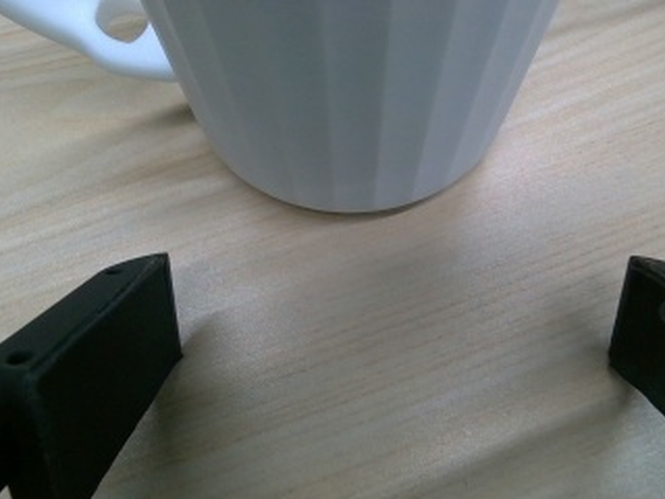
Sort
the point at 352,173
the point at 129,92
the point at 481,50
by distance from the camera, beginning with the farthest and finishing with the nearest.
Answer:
the point at 129,92 > the point at 352,173 > the point at 481,50

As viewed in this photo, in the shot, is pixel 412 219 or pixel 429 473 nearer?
pixel 429 473

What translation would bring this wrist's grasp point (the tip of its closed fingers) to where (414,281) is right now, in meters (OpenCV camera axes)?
(0.004, 0.000, -0.008)

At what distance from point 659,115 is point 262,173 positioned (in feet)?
0.37

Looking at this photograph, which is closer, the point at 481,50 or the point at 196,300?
the point at 481,50

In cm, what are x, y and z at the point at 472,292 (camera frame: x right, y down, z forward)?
(3.3, 1.0, 10.3)

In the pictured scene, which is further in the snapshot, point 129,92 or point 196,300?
point 129,92

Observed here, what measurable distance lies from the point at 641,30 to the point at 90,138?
6.70 inches

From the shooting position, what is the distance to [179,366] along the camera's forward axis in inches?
3.94

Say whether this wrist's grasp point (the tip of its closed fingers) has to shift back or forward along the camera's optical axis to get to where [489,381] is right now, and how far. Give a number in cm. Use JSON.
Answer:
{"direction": "back", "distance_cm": 1.8}

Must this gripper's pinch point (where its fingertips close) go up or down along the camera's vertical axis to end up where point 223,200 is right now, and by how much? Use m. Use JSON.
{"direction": "up", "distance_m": 0.020}

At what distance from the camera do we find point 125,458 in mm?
93

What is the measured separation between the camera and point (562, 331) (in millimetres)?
98

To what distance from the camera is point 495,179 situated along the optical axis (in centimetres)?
11.6

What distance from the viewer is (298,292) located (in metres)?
0.11

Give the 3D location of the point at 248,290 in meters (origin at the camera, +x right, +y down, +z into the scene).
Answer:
(-0.020, 0.010, 0.107)

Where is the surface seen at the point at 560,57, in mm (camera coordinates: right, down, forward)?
(69, -59, 134)

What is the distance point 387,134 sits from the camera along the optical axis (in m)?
0.08

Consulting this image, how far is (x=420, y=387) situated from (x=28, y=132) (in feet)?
0.42

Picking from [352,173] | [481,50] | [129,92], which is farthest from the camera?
[129,92]

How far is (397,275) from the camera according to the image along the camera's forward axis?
10.6 cm

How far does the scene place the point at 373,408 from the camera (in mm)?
94

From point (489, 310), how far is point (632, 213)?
47 mm

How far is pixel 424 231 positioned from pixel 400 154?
0.088 ft

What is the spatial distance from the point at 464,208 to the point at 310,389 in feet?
0.19

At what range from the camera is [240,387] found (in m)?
0.10

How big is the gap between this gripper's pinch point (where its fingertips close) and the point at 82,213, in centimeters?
8.1
